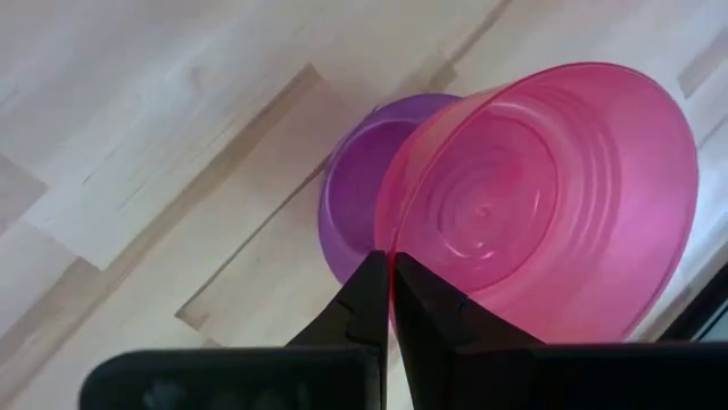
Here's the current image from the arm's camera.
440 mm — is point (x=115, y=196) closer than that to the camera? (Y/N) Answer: Y
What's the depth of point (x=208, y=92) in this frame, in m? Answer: 0.188 m
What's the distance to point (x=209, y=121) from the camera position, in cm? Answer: 19.1 cm
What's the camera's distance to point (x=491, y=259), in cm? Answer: 15.5 cm
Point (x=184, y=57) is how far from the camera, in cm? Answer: 18.1 cm
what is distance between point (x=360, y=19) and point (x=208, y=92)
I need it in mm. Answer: 90 mm
